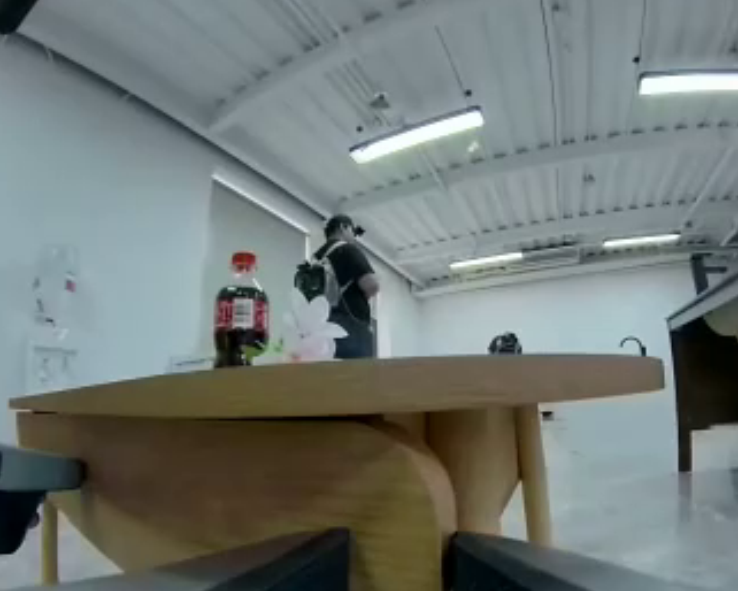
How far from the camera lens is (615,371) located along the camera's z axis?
0.10m

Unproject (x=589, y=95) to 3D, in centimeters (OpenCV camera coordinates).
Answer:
(188.3, -187.8, 265.1)

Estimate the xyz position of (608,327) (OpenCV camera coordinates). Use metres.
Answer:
(3.623, 0.367, 4.586)

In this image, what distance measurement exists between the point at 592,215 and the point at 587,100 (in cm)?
234.5

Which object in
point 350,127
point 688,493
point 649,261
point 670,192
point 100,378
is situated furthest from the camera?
point 649,261

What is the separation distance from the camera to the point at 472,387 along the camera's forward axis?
75 millimetres

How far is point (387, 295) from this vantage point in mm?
5689

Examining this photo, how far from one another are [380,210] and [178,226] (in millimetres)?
2665

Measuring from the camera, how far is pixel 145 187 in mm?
2530

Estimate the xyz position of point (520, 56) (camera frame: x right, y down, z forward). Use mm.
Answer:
(1110, -1916, 2401)

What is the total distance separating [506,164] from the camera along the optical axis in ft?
11.74

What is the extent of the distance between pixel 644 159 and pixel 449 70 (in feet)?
8.49

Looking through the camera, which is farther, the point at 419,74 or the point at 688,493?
the point at 419,74

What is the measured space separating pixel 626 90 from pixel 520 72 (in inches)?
39.87

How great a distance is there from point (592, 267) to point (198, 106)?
5.46 meters

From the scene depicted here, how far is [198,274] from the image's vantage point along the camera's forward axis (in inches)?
112.08

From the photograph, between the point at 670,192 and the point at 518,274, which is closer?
the point at 670,192

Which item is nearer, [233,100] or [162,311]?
[162,311]

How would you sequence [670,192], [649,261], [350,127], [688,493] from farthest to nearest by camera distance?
[649,261]
[670,192]
[350,127]
[688,493]

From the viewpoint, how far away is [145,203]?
250.8 cm

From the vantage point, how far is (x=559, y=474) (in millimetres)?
1473

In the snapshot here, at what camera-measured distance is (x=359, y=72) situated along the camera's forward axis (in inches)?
105.17

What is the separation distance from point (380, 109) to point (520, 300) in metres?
3.92
